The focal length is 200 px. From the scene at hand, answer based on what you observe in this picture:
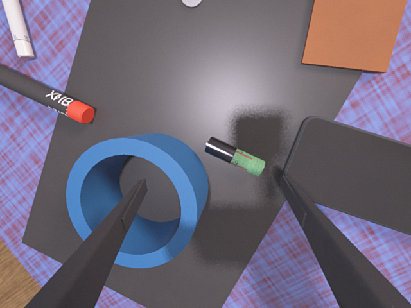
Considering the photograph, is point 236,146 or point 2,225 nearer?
point 236,146

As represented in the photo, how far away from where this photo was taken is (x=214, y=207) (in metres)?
0.185

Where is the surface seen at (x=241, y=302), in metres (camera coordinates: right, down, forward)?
(0.037, 0.152, 0.201)

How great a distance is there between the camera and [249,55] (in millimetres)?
157

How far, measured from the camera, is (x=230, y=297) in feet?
0.663

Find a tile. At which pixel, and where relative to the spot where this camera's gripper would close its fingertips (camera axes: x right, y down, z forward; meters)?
[352, 34], offset (0.103, -0.105, 0.018)

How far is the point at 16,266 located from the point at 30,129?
1687 millimetres

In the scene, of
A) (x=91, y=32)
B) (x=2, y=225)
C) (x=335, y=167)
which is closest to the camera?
(x=335, y=167)

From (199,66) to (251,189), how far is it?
4.55 inches

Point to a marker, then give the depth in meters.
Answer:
[28, 88], 0.179 meters

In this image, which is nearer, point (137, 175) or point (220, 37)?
point (220, 37)

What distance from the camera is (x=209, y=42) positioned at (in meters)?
0.161

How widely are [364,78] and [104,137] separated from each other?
8.92 inches

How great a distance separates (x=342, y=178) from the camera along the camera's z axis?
15.2 centimetres

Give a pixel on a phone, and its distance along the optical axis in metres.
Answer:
(382,179), 0.147 metres

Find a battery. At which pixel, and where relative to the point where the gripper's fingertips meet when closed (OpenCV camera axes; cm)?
(234, 156), offset (1.8, -1.5, 3.9)

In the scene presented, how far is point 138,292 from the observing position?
0.217m

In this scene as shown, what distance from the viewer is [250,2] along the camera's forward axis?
0.150m

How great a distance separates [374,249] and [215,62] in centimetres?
21.6

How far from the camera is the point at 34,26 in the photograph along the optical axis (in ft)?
0.618

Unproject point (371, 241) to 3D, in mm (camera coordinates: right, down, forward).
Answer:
(148, 78, 167)
